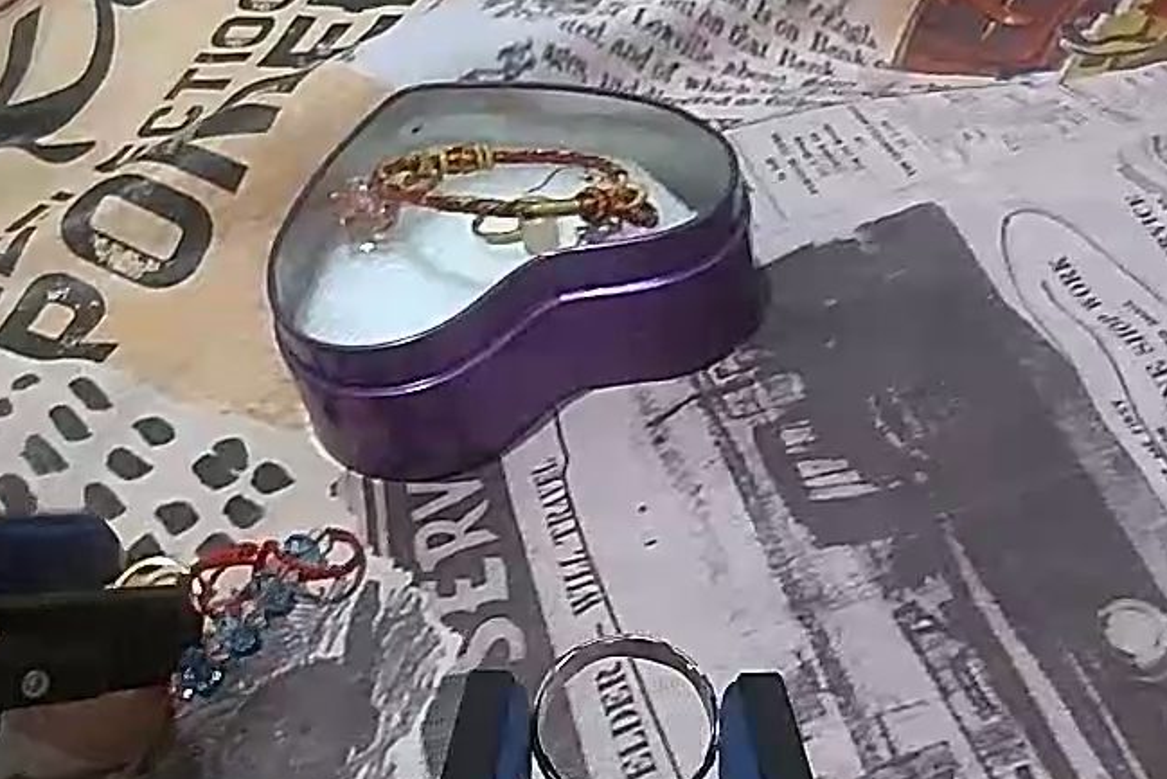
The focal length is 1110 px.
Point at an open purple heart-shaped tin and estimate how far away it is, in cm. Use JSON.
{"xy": [536, 366], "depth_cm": 21.6}
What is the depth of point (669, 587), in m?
0.185
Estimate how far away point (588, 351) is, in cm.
22.0
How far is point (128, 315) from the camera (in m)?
0.259
